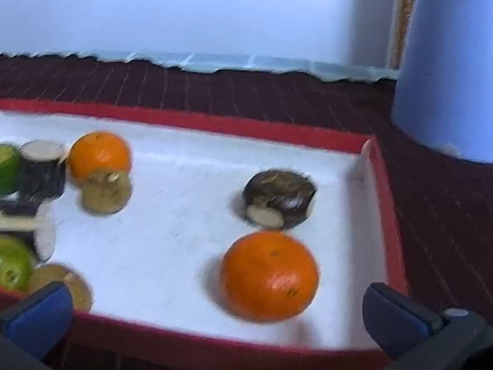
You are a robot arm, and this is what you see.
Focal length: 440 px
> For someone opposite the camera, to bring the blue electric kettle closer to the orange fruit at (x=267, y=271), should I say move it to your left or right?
right
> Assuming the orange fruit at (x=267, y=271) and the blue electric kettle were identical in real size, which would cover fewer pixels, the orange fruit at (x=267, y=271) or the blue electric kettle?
the blue electric kettle
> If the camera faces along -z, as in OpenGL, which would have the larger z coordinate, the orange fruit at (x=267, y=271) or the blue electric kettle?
the orange fruit
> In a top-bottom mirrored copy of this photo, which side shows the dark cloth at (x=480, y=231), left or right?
right
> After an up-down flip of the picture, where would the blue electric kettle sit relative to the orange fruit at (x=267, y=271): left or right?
right
